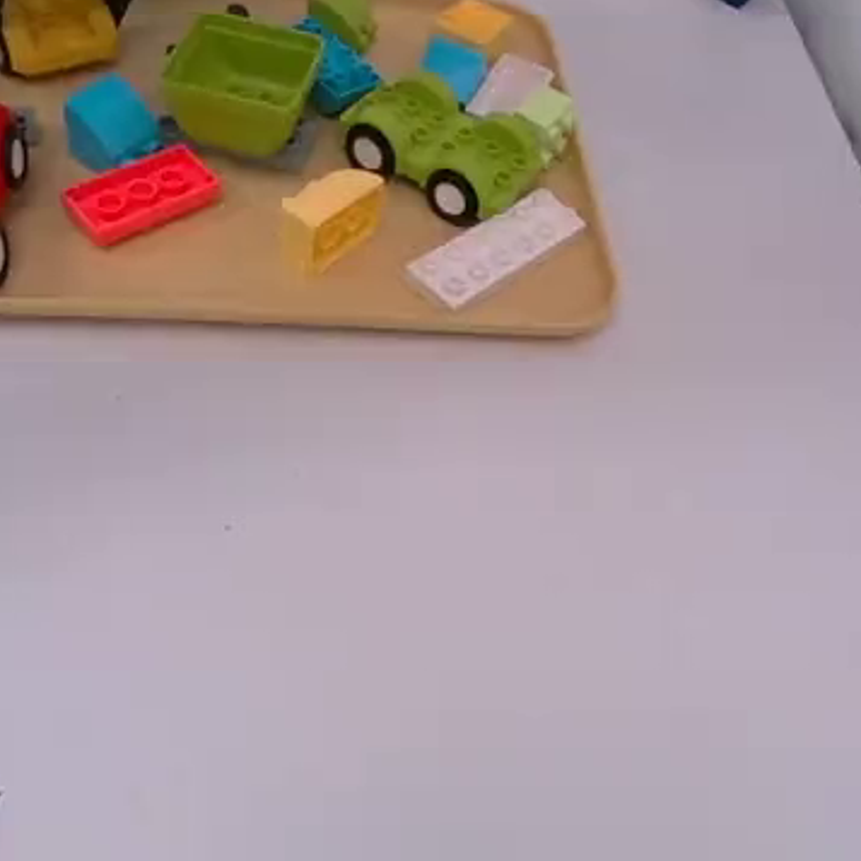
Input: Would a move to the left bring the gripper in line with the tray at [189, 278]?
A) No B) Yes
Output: B
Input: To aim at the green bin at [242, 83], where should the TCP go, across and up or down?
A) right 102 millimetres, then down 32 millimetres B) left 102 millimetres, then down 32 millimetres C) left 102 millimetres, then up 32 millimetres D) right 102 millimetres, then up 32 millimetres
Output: C
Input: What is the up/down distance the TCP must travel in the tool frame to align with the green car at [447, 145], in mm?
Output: up 4 millimetres
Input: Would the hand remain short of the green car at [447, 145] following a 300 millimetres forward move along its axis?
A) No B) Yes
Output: B
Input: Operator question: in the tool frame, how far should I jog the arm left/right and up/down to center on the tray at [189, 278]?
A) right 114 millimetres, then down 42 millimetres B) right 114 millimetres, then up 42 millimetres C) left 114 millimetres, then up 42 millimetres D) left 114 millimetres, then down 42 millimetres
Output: D
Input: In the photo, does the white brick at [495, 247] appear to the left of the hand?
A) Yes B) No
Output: B
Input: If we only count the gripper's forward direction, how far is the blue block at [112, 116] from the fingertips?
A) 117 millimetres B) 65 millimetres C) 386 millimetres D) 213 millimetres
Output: C
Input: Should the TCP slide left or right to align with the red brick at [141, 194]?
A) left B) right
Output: A
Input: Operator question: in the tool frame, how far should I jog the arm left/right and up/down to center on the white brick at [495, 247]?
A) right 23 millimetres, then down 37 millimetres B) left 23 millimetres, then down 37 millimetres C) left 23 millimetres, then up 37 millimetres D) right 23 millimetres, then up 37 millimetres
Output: A
